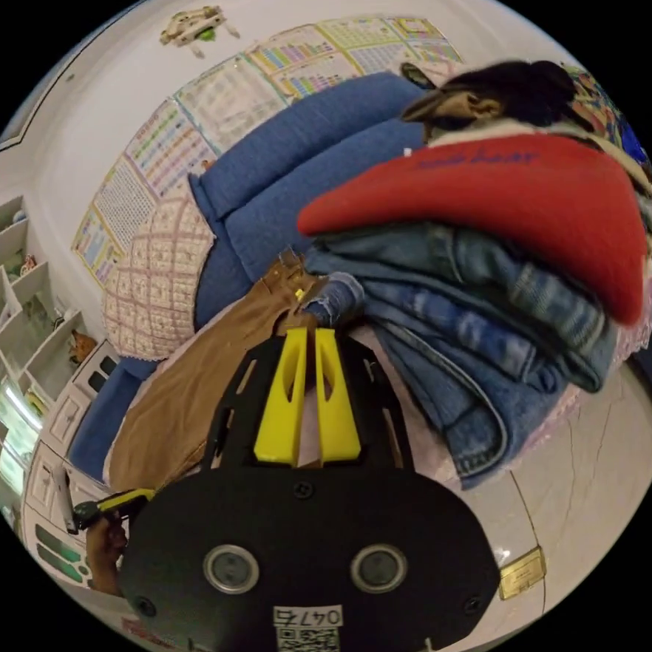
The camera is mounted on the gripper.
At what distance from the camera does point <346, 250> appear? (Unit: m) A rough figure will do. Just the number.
0.43
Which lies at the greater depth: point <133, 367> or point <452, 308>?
point <133, 367>
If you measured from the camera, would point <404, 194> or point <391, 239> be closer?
point <404, 194>
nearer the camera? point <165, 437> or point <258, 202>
point <165, 437>
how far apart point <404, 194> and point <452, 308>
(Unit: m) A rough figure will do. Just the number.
0.16
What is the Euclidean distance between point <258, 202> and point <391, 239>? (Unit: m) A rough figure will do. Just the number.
1.13
